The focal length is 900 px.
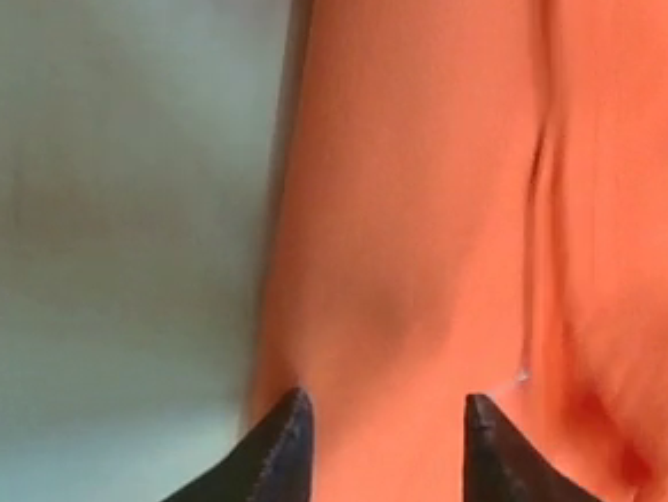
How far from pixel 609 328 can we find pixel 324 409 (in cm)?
7.2

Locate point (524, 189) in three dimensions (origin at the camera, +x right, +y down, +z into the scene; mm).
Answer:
(34, -11, 158)

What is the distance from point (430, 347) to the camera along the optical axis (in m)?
0.16

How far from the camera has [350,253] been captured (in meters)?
0.14

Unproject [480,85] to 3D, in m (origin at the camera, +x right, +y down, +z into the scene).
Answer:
(0.023, -0.026, 0.141)

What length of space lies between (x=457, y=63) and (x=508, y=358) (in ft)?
0.22

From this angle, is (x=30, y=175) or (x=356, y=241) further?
(x=356, y=241)

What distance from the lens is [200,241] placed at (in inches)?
5.11

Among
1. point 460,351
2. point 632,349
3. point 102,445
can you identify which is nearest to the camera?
point 102,445

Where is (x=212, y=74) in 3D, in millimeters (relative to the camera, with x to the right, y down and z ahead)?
(-16, -23, 118)

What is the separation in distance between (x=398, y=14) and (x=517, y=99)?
31 mm

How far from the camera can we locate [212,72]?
118 mm

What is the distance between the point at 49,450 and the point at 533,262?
9.1cm

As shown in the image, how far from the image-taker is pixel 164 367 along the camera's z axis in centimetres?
13.8

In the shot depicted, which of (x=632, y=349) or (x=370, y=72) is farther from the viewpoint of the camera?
(x=632, y=349)

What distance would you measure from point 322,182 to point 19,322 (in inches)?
1.83

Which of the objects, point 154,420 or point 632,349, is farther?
point 632,349

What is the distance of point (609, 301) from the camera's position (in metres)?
0.19

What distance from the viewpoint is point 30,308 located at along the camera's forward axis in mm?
121

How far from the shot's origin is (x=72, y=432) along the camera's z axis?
135 mm

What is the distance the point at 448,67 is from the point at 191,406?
67mm

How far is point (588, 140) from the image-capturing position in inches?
6.34

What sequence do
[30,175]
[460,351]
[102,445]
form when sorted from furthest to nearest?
[460,351] > [102,445] > [30,175]
